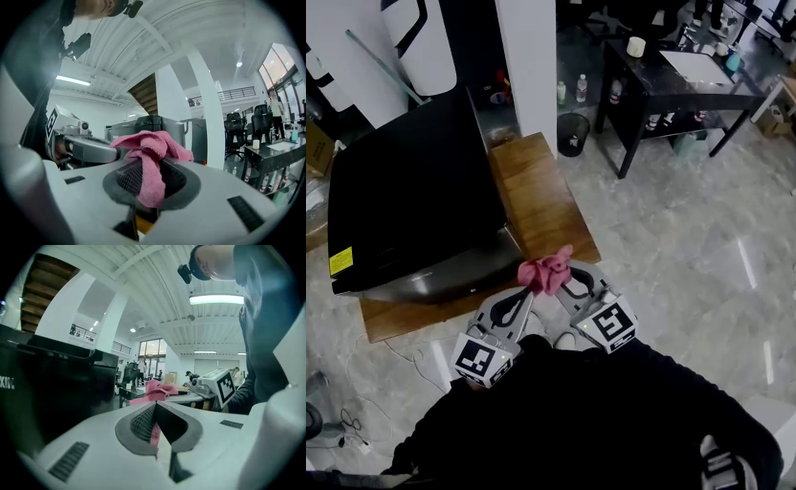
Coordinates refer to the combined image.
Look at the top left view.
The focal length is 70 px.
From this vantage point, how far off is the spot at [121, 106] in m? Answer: About 3.92 m
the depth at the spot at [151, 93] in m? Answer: About 2.73 m
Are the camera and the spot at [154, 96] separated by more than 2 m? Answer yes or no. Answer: Yes
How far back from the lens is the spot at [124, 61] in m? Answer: About 1.56 m
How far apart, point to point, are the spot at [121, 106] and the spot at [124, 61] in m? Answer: About 2.68 m
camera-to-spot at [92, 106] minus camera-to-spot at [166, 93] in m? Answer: About 0.90 m
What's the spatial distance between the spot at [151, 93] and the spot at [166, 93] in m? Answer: About 1.05 m
